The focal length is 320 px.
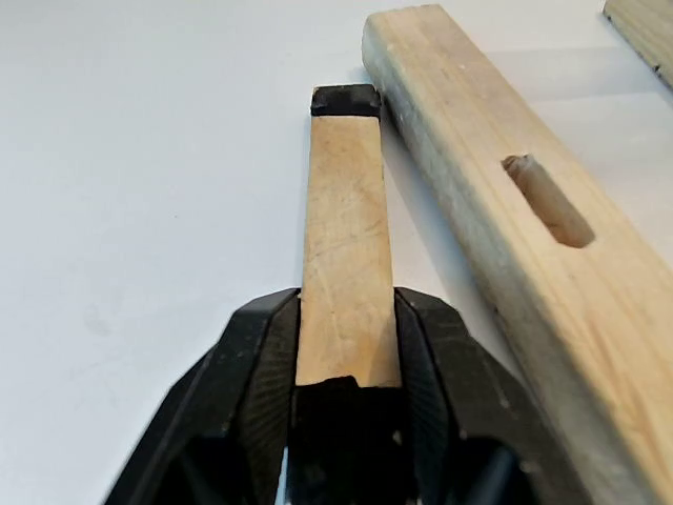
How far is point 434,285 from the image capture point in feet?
0.34

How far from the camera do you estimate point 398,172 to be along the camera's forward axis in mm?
127

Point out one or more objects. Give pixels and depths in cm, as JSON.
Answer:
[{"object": "short crossbar", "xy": [345, 231], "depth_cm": 9.8}]

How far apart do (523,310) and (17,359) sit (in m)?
0.14

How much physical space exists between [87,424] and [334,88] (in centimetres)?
14.0

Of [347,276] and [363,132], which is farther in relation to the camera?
[363,132]

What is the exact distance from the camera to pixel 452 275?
4.11 inches

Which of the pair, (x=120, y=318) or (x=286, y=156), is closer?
(x=120, y=318)

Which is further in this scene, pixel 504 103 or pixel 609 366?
pixel 504 103

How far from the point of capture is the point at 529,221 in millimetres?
84

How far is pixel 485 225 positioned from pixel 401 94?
0.222 feet

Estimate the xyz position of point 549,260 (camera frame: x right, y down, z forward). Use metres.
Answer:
(0.050, -0.003, 0.077)

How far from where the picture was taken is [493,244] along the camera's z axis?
86 millimetres

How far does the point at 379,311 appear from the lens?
8.6 cm

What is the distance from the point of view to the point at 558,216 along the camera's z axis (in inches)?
3.52

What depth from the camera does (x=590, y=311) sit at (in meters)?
0.07

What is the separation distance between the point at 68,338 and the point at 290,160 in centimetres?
9.6

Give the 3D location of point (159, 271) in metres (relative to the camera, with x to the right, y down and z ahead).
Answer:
(-0.061, -0.001, 0.106)
